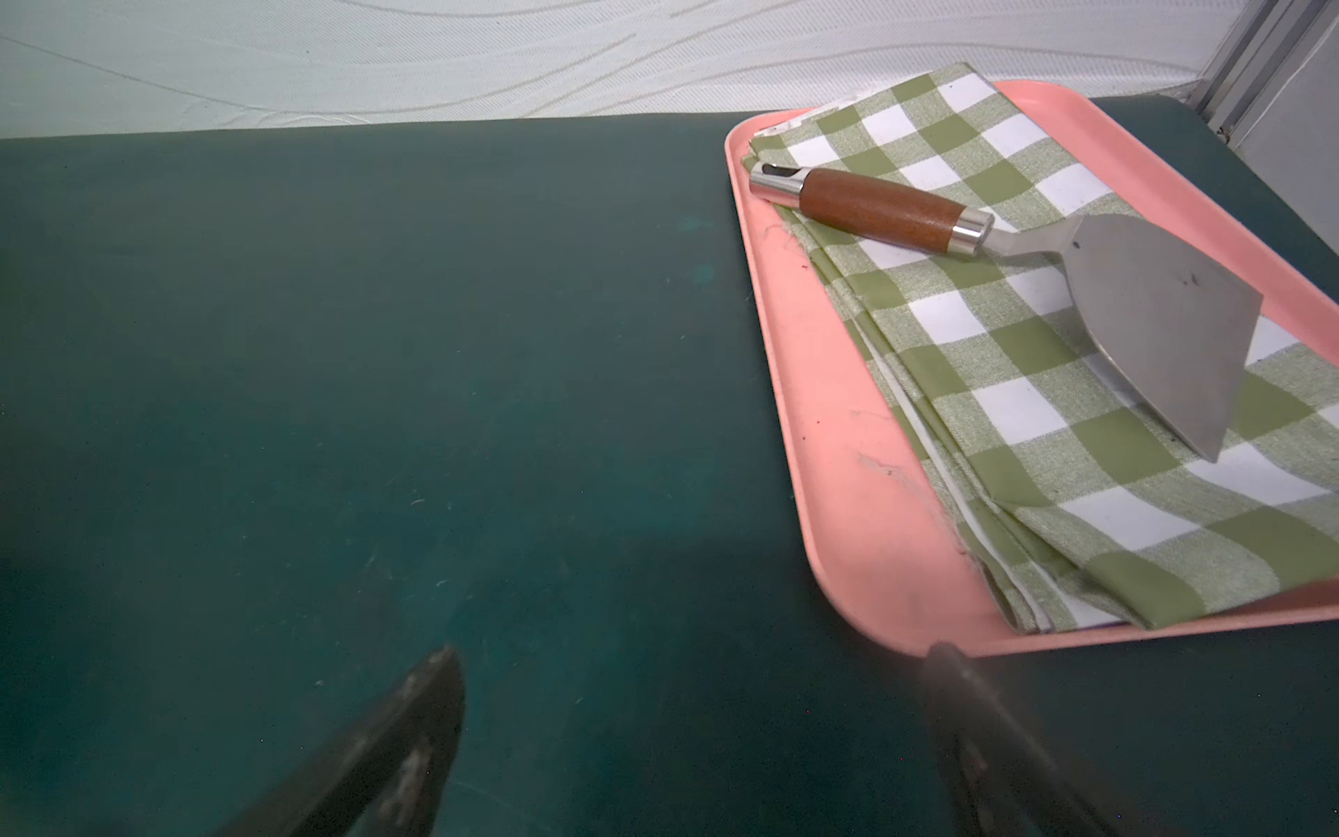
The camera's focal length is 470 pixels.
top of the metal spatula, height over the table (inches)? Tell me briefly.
Its top is 1.4 inches up.
